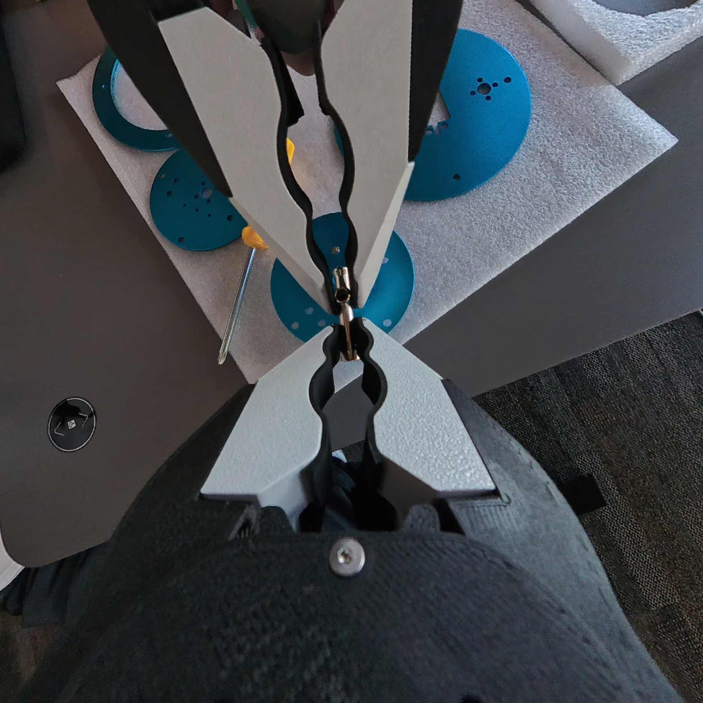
Input: Point (208, 142) is how far from the camera in mm?
Output: 90 mm.
Input: What is the distance between the camera and the white foam sheet @ (494, 228) in mm?
Output: 173 mm.
Input: Estimate the camera's range to point (72, 328). In mm, please.
Output: 201 mm.
Input: Point (467, 402) and the foam block @ (627, 34): how much farther off is the second one in mm?
Output: 79 mm.
Input: What distance separates point (72, 328) from the foam block @ (627, 34) in mm?
Output: 384 mm.
Input: I'd like the distance from the camera to point (657, 183). In mm, please.
Output: 168 mm.
Input: I'm checking: the screwdriver @ (237, 304) further than 140 mm from the camera? Write 1 for yes and 0 for no.
Output: 1
Input: is point (246, 16) closer than 80 mm to the camera
Write 1 for yes and 0 for no.
Output: 0
